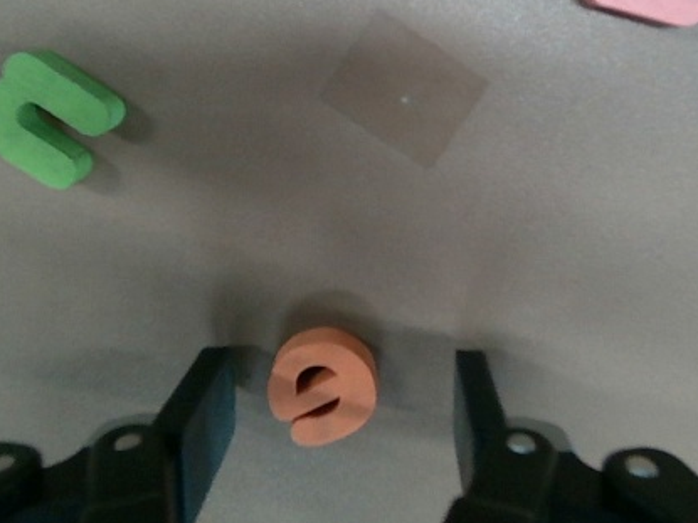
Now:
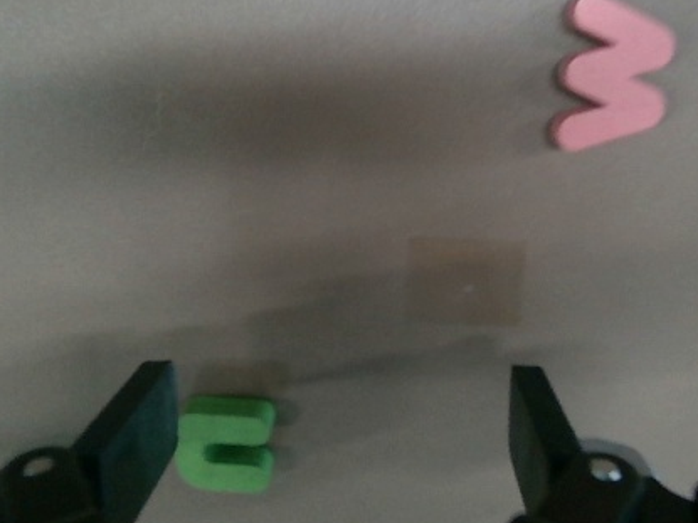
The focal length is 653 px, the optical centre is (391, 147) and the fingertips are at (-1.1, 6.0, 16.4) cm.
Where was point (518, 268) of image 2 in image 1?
[467, 107]
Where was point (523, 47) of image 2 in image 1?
out of view
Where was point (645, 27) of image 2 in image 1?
out of view
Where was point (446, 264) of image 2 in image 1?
[397, 59]
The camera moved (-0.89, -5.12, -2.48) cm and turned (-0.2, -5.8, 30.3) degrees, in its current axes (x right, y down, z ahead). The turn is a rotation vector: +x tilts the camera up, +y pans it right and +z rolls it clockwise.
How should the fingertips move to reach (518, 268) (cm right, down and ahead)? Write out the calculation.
In image 1: (467, 107)
Lens distortion: small
Without the rotation = (467, 107) rotated by (0.2, 5.8, -30.3) degrees = (500, 54)
Parallax in y = 54 − 268 = -214 px
Pixels from centre = 54 − 147 = -93 px
Depth = (focal length × move down − pixels from centre × move ahead) / parallax = (653 × (-5.12) − (-93) × (-2.48)) / (-214) = (-3343.36 − 230.64) / (-214) = -3574 / (-214) = 16.7 cm
Right of the camera = (x − centre x) × depth / focal length = (518 − 391) × 16.7 / 653 = 3.2 cm
Down from the camera = (y − centre y) × depth / focal length = (268 − 147) × 16.7 / 653 = 3.1 cm
From the fingertips = (right, down, depth) − fingertips = (3.2, 3.1, 16.7) − (-1.1, 6.0, 16.4) = (4.3, -2.9, 0.3) cm
Between the fingers? no
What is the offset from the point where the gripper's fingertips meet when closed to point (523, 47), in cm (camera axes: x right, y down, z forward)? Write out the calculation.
In image 1: out of view, so can't triangulate
Estimated depth ≈ 15.5 cm
Right of the camera = (x − centre x) × depth / focal length = (523 − 391) × 15.5 / 653 = 3.1 cm
Down from the camera = (y − centre y) × depth / focal length = (47 − 147) × 15.5 / 653 = -2.4 cm
From the fingertips = (right, down, depth) − fingertips = (3.1, -2.4, 15.5) − (-1.1, 6.0, 16.4) = (4.2, -8.4, -0.9) cm
Between the fingers? no
